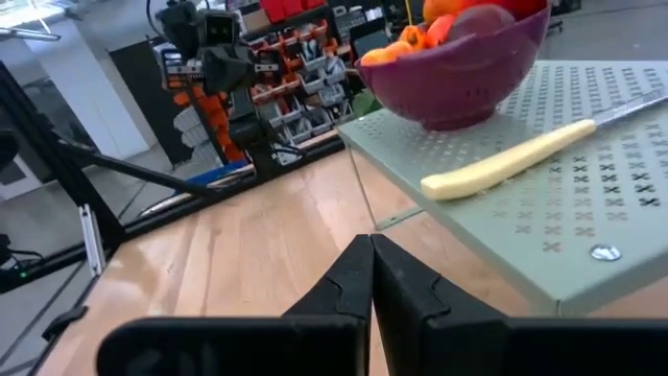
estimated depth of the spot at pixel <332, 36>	233.5 centimeters
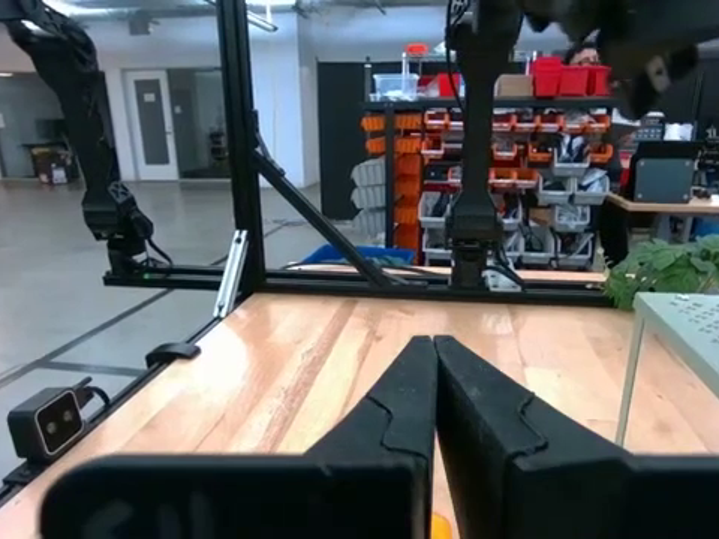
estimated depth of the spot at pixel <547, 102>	214.9 centimeters
